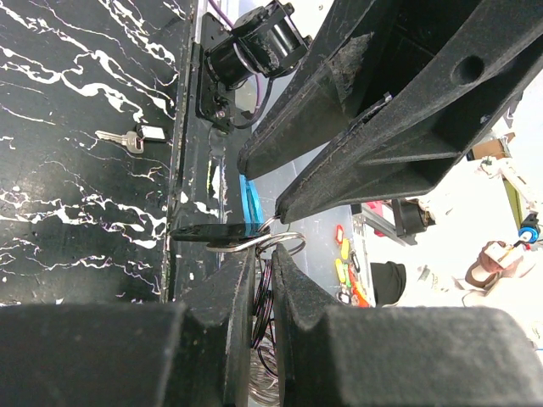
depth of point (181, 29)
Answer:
The camera is 47.6 centimetres from point (181, 29).
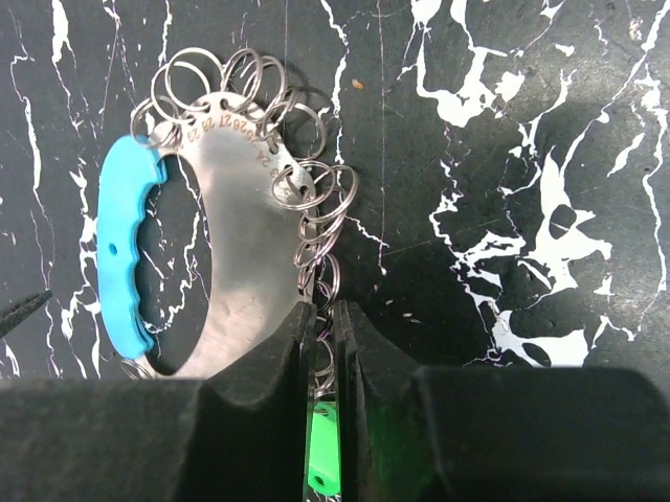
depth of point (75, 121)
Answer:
The camera is 20.1 centimetres from point (75, 121).
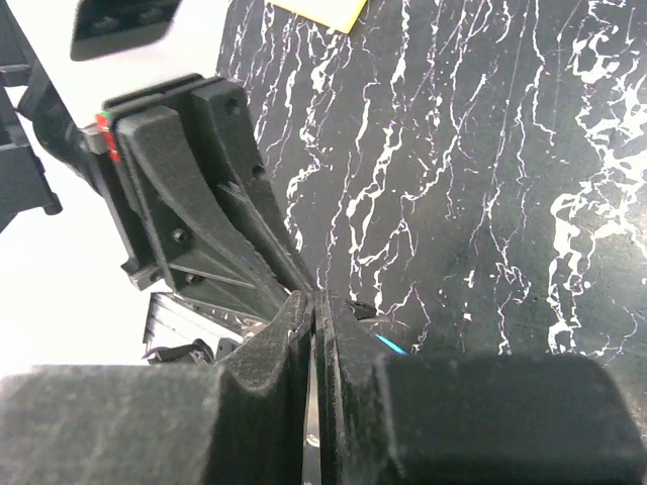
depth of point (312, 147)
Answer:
The camera is 51.4 centimetres from point (312, 147).
